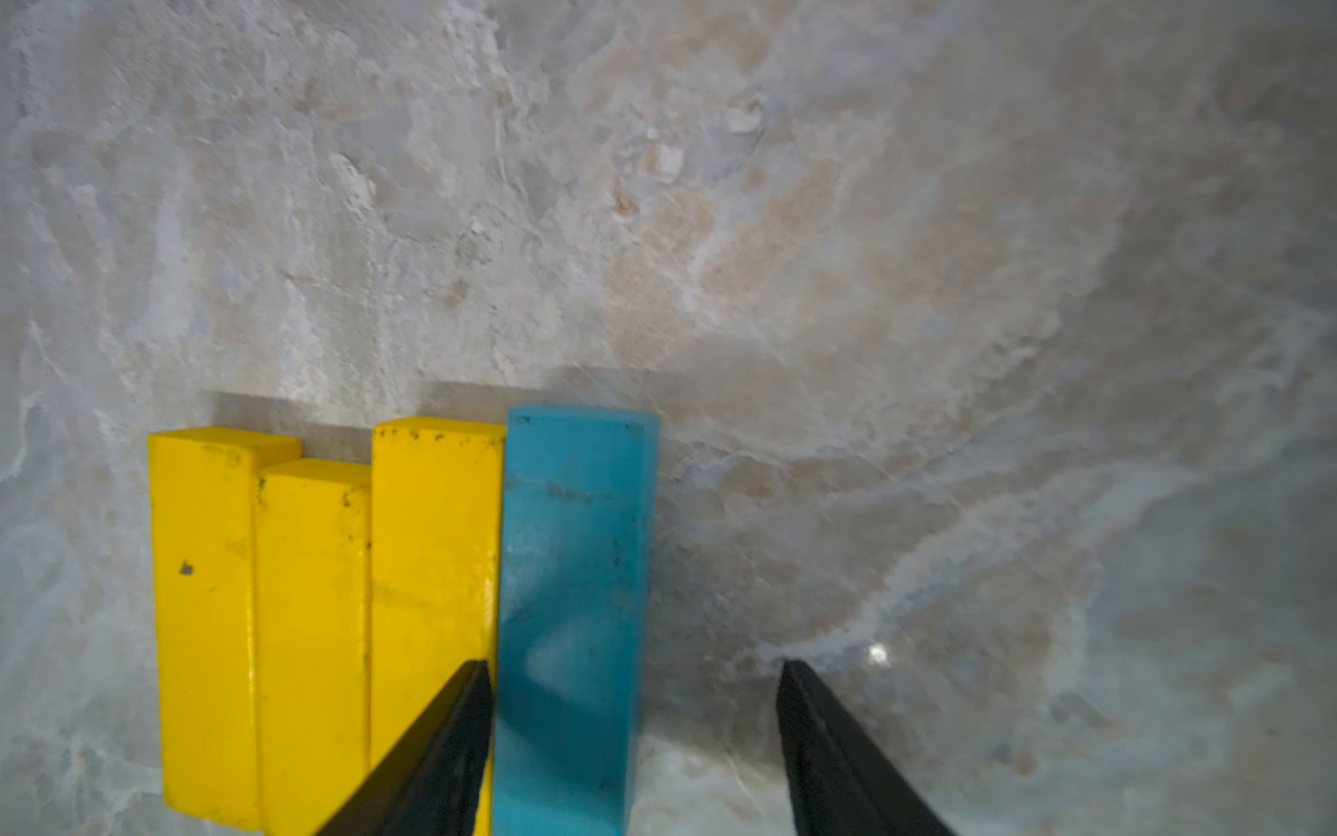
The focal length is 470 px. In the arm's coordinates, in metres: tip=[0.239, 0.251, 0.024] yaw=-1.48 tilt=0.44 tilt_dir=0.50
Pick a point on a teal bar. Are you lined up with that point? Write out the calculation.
Teal bar: pixel (572, 578)
Going straight down, the gripper lands at: (643, 686)
Error right in the image ≈ -0.014 m
Error up in the image ≈ 0.020 m
Image right, in the arm's axes = (cos(yaw), sin(yaw)) = (cos(-1.48), sin(-1.48)) = (0.091, -0.996)
Image up, in the arm's axes = (-sin(yaw), cos(yaw)) = (0.996, 0.091)
Move = error right × image right + error up × image up = -0.014 × (0.091, -0.996) + 0.020 × (0.996, 0.091) = (0.019, 0.016) m
Goal = tip + move = (0.239, 0.251) + (0.019, 0.016) = (0.258, 0.267) m
Distance to move = √(0.019² + 0.016²) = 0.025 m
Lined up (within 0.02 m)? 0.025 ≥ 0.02, so no
